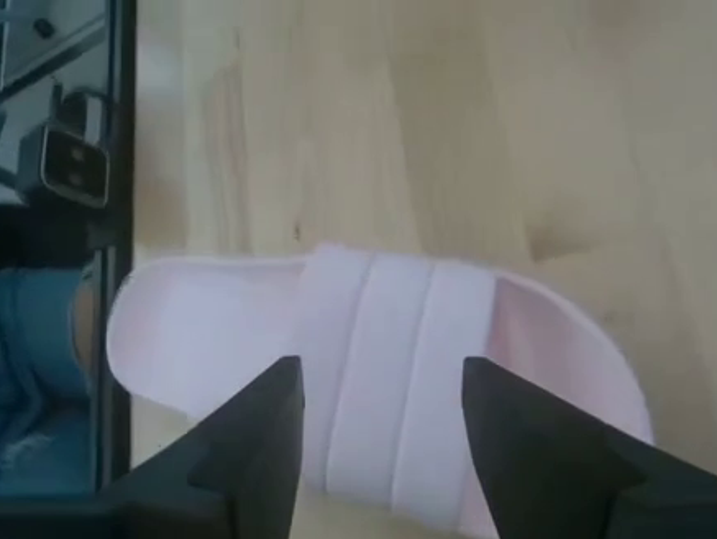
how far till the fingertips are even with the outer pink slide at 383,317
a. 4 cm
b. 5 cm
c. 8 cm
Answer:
c
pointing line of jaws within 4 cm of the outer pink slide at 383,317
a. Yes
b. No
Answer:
a
